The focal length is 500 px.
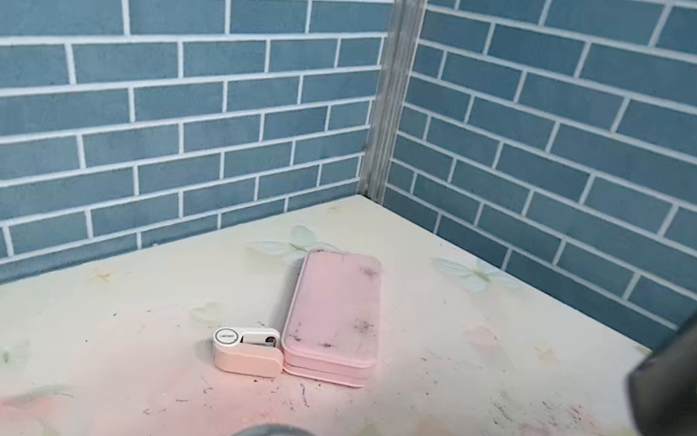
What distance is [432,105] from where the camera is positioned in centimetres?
83.8

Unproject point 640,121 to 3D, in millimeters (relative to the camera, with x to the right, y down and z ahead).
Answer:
(317, -88, 654)

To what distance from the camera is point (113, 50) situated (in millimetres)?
537

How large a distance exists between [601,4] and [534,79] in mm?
93

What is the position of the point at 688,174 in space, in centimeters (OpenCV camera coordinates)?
(35.7, -3.2, 62.6)

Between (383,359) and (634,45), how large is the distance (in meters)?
0.430

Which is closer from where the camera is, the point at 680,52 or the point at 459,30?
the point at 680,52

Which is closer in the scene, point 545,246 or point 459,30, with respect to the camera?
point 545,246

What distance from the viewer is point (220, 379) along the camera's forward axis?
1.391 ft

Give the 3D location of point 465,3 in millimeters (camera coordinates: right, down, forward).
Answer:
(146, -257, 786)

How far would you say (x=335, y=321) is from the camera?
0.480m

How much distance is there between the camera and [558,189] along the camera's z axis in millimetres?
721

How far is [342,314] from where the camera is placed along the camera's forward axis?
0.492 meters

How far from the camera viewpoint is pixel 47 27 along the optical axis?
48.7cm

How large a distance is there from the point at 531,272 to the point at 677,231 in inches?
6.77

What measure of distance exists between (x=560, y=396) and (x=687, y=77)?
34.4cm

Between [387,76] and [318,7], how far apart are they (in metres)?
0.175

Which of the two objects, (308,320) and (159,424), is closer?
(159,424)

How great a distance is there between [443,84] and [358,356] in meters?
0.492

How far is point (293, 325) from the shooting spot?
1.521 ft

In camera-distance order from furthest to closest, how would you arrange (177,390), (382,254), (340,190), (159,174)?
(340,190), (382,254), (159,174), (177,390)

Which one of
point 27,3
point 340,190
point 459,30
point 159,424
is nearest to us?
point 159,424

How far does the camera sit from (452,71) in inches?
31.92
